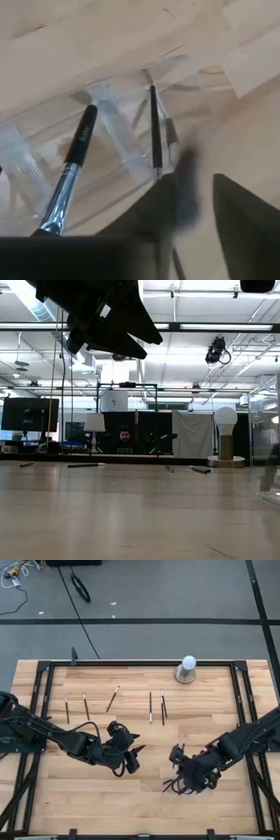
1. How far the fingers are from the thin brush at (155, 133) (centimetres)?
13.5 cm from the fingertips.
